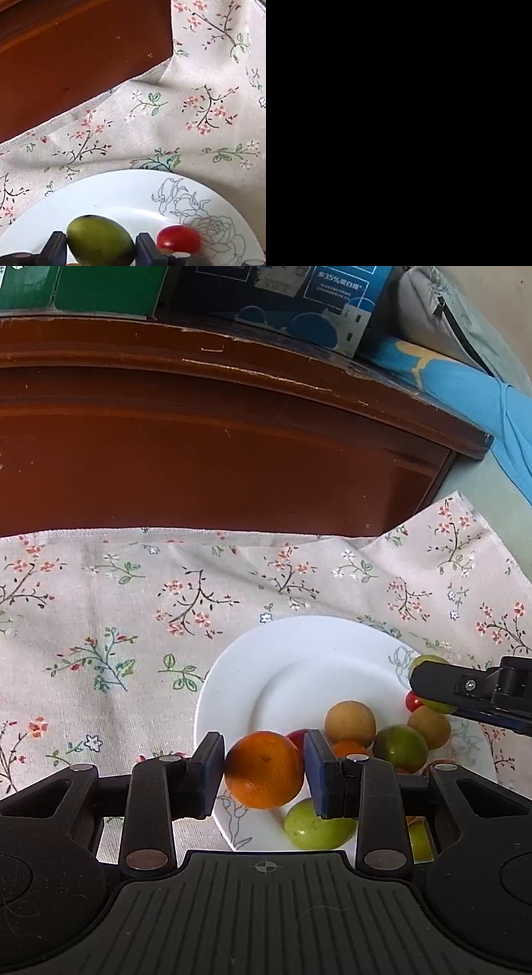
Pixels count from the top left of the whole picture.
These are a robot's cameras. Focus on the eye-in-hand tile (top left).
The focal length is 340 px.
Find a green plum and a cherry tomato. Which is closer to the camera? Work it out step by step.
Green plum: at (101, 245), depth ~ 13.3 cm
Cherry tomato: at (177, 238), depth ~ 19.2 cm
Comparison: 13.3 < 19.2
Answer: green plum
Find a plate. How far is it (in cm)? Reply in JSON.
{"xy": [126, 192], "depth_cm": 24.6}
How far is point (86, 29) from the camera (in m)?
0.283
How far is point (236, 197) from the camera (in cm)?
21.2
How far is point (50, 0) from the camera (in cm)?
25.9
